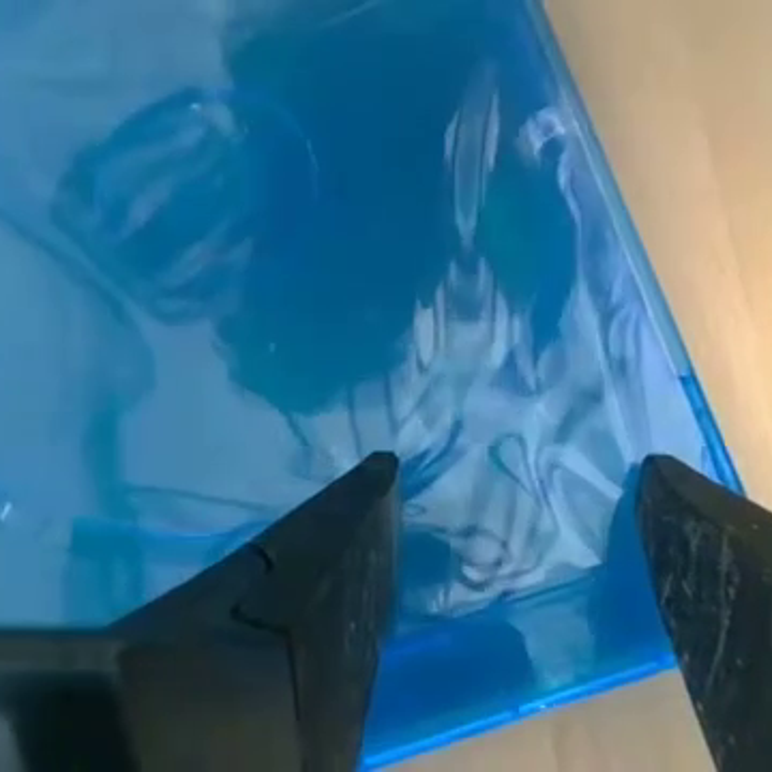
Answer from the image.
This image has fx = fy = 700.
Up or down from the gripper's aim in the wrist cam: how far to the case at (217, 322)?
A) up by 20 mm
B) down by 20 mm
A)
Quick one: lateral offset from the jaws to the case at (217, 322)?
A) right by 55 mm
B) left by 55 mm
B)
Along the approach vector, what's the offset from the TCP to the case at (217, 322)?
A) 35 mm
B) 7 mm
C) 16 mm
A)
